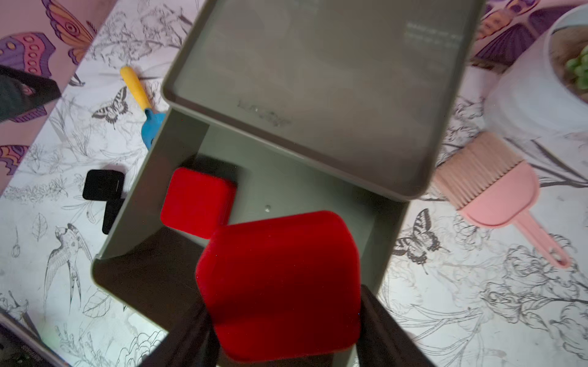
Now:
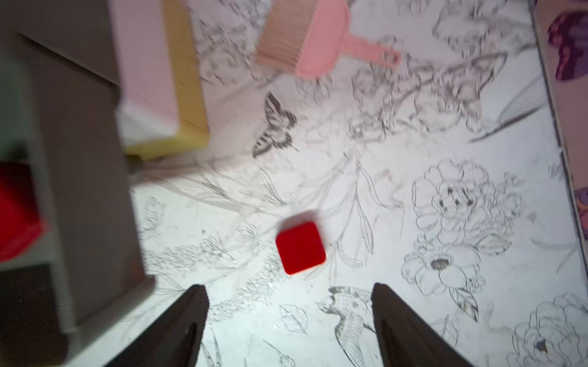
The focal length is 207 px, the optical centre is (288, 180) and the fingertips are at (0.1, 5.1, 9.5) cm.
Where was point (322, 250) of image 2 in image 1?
out of view
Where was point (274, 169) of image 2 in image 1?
[396, 274]
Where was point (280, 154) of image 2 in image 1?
[409, 265]
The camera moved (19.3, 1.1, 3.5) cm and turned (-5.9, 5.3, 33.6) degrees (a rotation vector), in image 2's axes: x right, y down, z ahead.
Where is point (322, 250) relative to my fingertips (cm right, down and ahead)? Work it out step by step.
Same point in image 1: out of view, so can't triangulate
Estimated depth ≈ 26.8 cm
Right of the camera ≈ 4.3 cm
Down from the camera ≈ 8.6 cm
From the fingertips = (right, down, depth) - fingertips = (4.3, 8.6, 26.8) - (0.1, 5.1, 9.5) = (4.2, 3.5, 17.3) cm
Between the fingers? no
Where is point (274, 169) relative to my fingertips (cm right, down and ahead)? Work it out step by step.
Same point in image 1: (396, 274)
Lens distortion: small
Corrected for the turn = (396, 274) rotated by (5.9, -5.3, -33.6) degrees = (397, 183)
Disparity in x = 397 - 274 = 123 px
Pixels from centre = 397 - 288 = 109 px
Depth = (focal length * move right - pixels from centre * move ahead) / disparity = (207 * 19.3 - 109 * 3.5) / 123 = (3995.1 - 381.5) / 123 = 3613.6 / 123 = 29.4 cm
Right of the camera ≈ -2.1 cm
Down from the camera ≈ -1.4 cm
From the fingertips = (right, down, depth) - fingertips = (-2.1, -1.4, 29.4) - (0.1, 5.1, 9.5) = (-2.2, -6.5, 19.9) cm
Between the fingers? no
